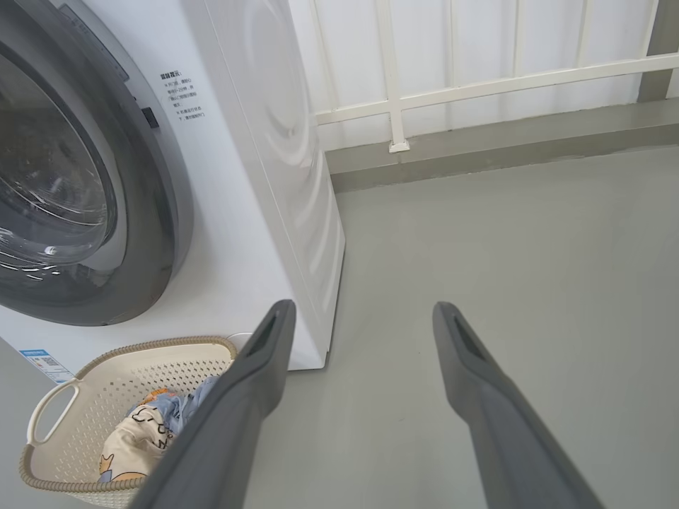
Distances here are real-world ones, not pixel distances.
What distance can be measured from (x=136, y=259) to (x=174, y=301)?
11.4 cm

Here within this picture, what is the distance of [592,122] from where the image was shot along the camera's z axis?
1052 mm

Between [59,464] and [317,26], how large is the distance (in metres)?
1.17

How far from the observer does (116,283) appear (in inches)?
18.25

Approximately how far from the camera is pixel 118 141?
0.34 meters

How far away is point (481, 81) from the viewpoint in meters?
1.08

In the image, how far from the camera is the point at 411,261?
31.86 inches

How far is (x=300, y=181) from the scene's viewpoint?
57.7cm

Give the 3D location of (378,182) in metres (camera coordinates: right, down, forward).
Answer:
(0.128, -0.238, 1.152)

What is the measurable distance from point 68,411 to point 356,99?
108.4 centimetres

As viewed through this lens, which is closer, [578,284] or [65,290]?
[65,290]

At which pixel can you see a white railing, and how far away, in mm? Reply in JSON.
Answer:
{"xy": [466, 90], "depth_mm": 1079}

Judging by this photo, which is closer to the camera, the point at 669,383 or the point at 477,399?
the point at 477,399

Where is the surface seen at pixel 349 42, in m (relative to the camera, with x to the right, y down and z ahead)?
(0.030, -0.652, 1.060)

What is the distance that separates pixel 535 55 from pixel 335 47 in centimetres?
60.6

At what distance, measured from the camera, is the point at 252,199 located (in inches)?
16.11

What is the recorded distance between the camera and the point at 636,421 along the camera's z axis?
0.43 m

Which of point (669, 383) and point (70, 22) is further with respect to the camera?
point (669, 383)
